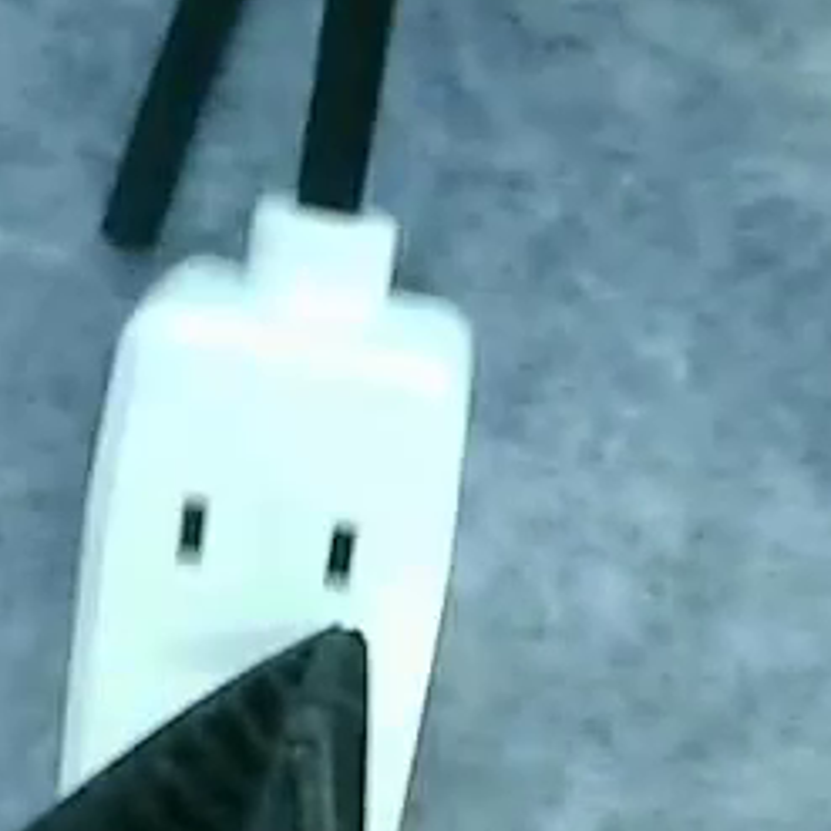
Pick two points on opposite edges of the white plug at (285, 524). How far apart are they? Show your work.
Physical size ≈ 3.0 cm
Endpoints: (91, 487), (451, 557)
Apparent size = √((451 − 91)² + (557 − 487)²) = 367 px
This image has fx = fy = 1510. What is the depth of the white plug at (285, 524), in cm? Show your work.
Depth = focal length × physical size ÷ apparent size = 1510 × 3.0 ÷ 367 = 12.3 cm
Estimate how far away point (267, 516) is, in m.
0.12
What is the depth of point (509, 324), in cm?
13.7
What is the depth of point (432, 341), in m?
0.12
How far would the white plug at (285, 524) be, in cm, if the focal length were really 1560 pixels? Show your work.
Depth = focal length × physical size ÷ apparent size = 1560 × 3.0 ÷ 367 = 12.8 cm
